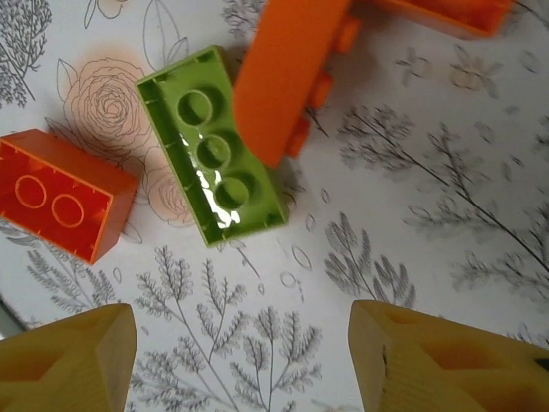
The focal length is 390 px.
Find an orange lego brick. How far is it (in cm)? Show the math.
Pixel: (53, 190)
Edge pixels: (35, 235), (78, 148)
Apparent size = sqrt((78 - 35)**2 + (235 - 148)**2) = 97 px
Physical size ~ 3.6 cm
Distance = focal length * physical size / apparent size = 390 * 3.6 / 97 = 14.5 cm
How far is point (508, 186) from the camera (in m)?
0.127
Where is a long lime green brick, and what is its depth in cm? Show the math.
Pixel: (232, 193)
Edge pixels: (176, 63), (249, 234)
Apparent size = sqrt((249 - 176)**2 + (234 - 63)**2) = 186 px
Physical size ~ 6.3 cm
Distance = focal length * physical size / apparent size = 390 * 6.3 / 186 = 13.2 cm
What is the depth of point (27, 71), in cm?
15.4
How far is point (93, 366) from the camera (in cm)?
7.0
